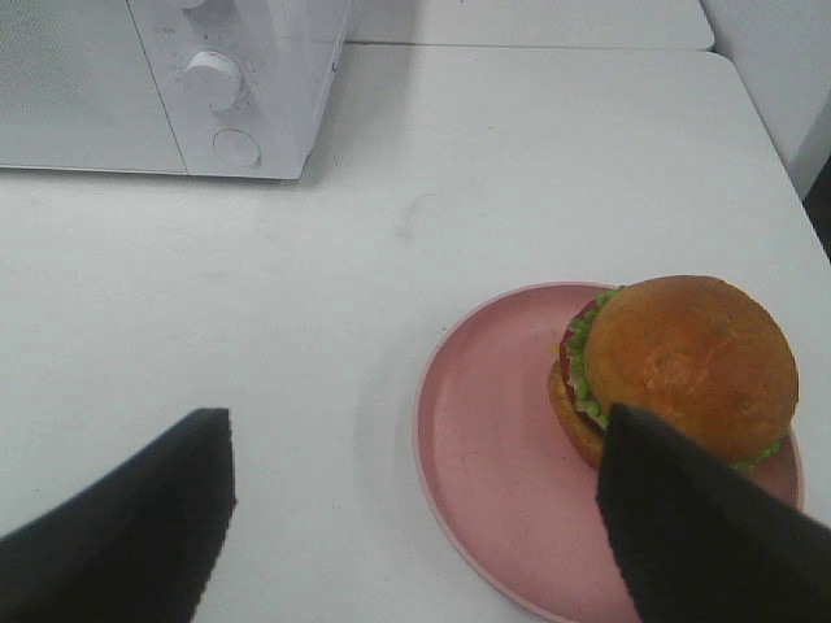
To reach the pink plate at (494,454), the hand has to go right.
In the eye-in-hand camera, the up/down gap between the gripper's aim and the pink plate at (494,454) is 15.5 centimetres down.
